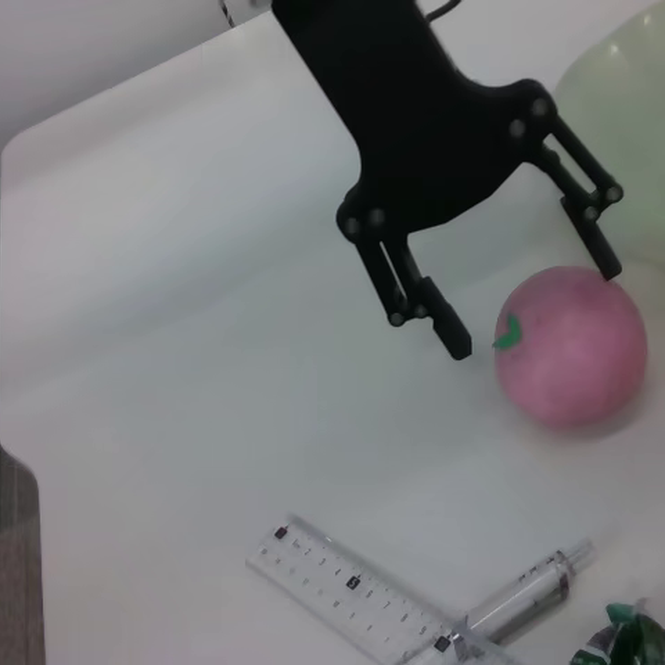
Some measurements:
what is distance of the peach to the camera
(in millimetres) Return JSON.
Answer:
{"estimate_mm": 329}
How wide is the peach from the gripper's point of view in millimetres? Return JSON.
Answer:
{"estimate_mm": 61}
